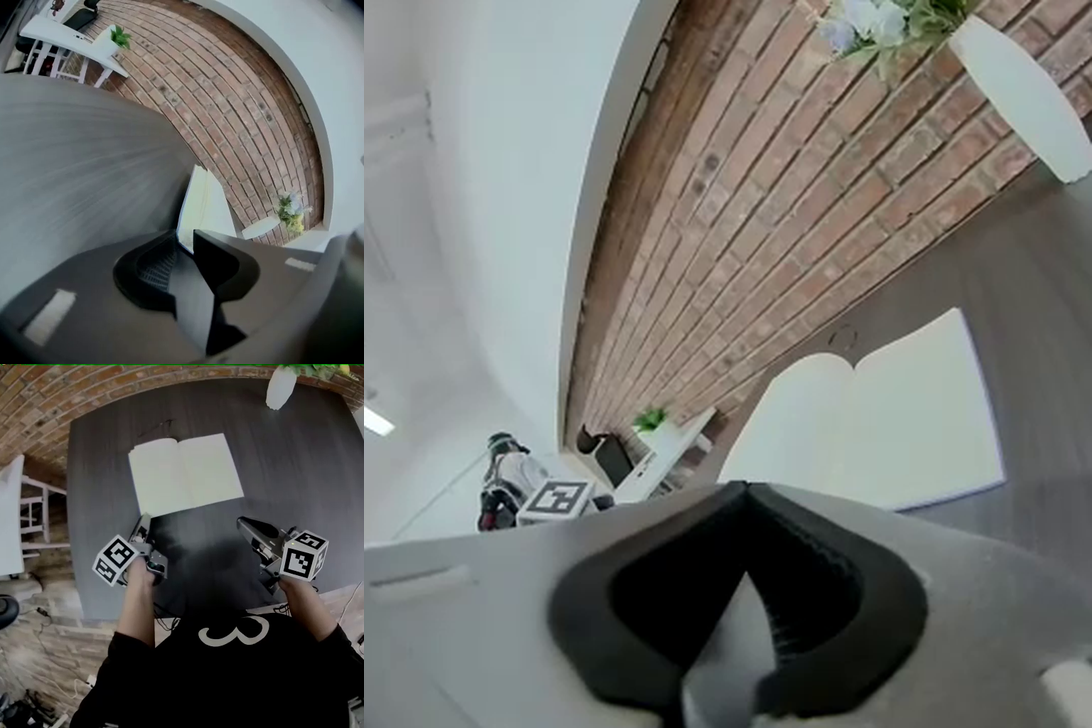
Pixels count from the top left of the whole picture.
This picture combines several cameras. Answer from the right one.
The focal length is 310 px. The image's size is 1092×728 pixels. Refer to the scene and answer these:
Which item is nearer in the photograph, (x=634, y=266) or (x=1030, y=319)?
(x=1030, y=319)

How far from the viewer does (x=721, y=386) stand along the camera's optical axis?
3.497 feet

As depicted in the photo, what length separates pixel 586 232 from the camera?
0.827 meters

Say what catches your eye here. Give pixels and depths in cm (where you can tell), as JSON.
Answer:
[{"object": "vase", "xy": [1022, 100]}, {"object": "notebook", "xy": [890, 416], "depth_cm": 25.6}]

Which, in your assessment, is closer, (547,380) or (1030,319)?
(1030,319)

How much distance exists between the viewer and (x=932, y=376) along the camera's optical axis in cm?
24.1

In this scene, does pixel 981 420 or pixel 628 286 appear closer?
pixel 981 420

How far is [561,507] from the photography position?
10.70 inches

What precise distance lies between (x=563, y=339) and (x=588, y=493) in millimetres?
1225

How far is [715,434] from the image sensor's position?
1.197 m

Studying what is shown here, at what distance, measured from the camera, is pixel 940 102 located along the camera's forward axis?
312 mm

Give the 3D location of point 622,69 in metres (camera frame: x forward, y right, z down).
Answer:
(0.430, -0.215, -0.560)

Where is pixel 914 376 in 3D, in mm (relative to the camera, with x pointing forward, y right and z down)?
(264, 177, 14)

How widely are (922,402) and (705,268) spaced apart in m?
0.664

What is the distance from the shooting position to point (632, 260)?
0.921 metres

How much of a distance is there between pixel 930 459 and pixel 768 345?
0.660m

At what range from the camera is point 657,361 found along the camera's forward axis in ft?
3.973

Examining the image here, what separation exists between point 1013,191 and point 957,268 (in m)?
0.171
